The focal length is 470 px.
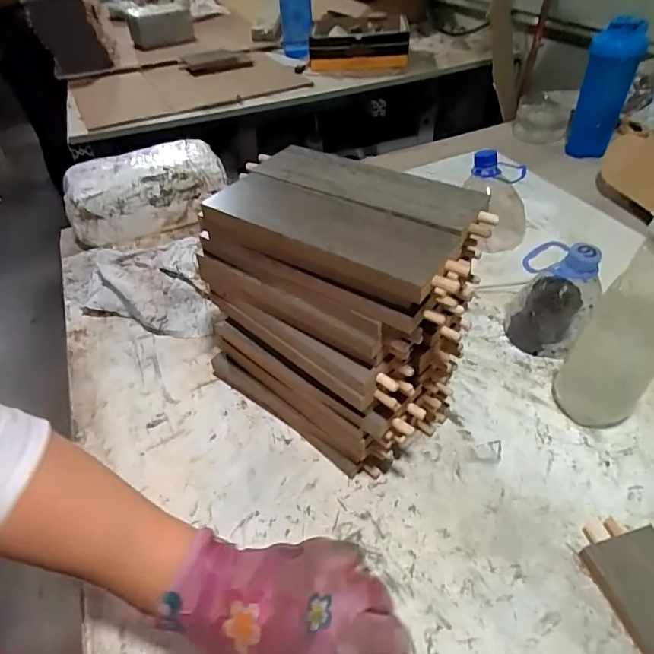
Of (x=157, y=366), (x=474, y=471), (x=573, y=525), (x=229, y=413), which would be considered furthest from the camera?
(x=157, y=366)

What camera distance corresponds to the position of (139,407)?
1.787 feet

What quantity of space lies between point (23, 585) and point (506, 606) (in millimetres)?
416

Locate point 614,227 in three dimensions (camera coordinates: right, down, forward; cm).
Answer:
(44.4, -15.3, 73.0)

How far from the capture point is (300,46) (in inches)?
71.64

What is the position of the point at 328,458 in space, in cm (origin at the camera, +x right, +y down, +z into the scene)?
(0.2, 13.1, 47.2)

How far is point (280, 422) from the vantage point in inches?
20.10

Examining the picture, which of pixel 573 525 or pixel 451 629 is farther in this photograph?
pixel 573 525

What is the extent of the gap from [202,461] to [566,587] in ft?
1.110

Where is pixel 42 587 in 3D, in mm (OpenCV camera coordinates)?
(-258, 236, 428)

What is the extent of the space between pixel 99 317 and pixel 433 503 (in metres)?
0.502

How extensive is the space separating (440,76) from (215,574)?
1459mm

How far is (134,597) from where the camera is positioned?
0.288 m

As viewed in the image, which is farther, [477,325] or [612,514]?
[477,325]

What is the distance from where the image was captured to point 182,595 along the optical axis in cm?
28.5

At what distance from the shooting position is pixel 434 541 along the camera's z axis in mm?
410

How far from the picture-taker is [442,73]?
1.366m

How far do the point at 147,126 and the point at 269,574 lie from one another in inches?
56.38

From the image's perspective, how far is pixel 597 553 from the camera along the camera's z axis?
38.2cm

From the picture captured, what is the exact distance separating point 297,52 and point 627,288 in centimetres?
183.2

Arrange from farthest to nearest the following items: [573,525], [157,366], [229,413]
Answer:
1. [157,366]
2. [229,413]
3. [573,525]

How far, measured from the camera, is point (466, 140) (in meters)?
1.007

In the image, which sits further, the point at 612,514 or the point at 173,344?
the point at 173,344
